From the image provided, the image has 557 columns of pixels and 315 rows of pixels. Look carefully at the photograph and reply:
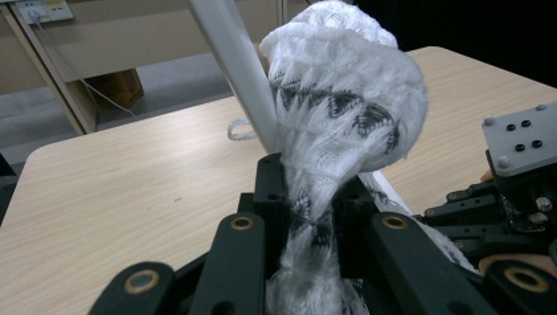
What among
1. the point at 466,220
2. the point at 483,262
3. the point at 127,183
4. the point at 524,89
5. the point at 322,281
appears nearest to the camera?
the point at 322,281

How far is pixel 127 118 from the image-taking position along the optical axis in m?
1.740

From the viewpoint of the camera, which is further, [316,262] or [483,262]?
[483,262]

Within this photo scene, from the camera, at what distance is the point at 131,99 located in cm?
185.1

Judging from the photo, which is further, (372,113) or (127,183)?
(127,183)

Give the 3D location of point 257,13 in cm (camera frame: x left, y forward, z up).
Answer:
(11.6, 156.7, 78.6)

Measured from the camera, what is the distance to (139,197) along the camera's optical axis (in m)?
0.338

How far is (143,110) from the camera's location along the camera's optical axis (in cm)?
181.0

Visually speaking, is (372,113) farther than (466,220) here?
No

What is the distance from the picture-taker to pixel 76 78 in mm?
1404

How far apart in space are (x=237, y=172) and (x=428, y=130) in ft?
0.901

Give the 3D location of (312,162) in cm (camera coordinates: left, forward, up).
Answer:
(-1.0, 8.2, -0.1)

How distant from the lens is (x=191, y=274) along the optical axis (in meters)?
0.067

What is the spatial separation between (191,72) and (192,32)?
790 millimetres

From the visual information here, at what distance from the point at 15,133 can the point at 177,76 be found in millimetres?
1053

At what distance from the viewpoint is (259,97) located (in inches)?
3.50

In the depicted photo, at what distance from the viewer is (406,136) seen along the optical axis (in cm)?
8.5

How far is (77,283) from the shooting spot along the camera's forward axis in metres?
0.259

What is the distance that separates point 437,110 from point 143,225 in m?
0.441

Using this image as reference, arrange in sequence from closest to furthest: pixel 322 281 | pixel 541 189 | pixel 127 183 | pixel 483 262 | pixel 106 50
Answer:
pixel 322 281, pixel 541 189, pixel 483 262, pixel 127 183, pixel 106 50

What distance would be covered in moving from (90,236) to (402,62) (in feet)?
1.098

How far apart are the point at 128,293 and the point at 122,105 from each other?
2044 millimetres

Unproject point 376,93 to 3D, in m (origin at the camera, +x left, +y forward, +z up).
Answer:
(-0.029, 0.085, 0.019)
